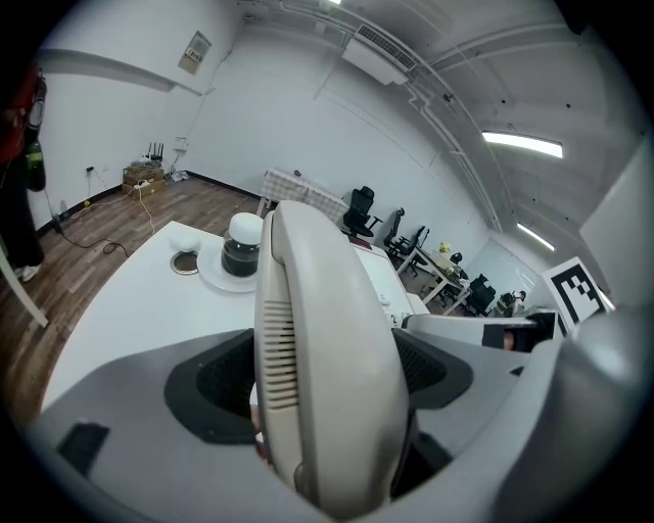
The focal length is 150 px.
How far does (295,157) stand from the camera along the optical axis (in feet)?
7.328

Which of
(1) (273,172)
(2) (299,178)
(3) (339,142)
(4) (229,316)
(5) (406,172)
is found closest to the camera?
(4) (229,316)

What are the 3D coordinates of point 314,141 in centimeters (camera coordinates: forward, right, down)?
(213.2, -19.9, -184.7)

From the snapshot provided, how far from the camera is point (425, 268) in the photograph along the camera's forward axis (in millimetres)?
4077

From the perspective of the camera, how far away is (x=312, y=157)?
227.7cm

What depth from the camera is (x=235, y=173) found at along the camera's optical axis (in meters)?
2.183

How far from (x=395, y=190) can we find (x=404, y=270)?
1.773 meters

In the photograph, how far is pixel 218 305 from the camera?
197 millimetres

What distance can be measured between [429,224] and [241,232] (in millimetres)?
4148

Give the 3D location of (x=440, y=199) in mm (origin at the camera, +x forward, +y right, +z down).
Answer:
(3001, 2671, -1329)

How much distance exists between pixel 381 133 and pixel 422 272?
361.3 centimetres

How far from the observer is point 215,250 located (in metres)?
0.272

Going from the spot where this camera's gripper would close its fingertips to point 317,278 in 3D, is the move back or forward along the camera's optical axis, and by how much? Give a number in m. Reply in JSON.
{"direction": "back", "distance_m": 0.027}

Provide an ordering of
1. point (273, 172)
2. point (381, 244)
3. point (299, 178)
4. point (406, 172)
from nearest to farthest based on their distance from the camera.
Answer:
point (273, 172)
point (299, 178)
point (406, 172)
point (381, 244)

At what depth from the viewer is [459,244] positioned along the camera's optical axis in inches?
152.49

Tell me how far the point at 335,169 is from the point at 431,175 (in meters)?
2.099

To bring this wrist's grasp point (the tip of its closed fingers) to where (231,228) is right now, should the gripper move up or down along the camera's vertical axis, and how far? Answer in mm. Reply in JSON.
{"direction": "up", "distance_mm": 99}

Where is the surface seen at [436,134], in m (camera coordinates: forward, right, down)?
(2.191, 2.200, -2.444)

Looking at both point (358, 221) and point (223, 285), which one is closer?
point (223, 285)

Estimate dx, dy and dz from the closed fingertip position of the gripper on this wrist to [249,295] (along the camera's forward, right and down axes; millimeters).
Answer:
(130, -138, 13)

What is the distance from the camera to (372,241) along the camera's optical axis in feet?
11.087

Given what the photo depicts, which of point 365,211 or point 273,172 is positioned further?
point 365,211

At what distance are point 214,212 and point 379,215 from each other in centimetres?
287.7

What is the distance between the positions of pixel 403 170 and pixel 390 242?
1469 mm

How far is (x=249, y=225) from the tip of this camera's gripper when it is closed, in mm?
204

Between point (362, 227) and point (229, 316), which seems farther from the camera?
point (362, 227)

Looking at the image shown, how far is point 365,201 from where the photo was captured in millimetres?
2704
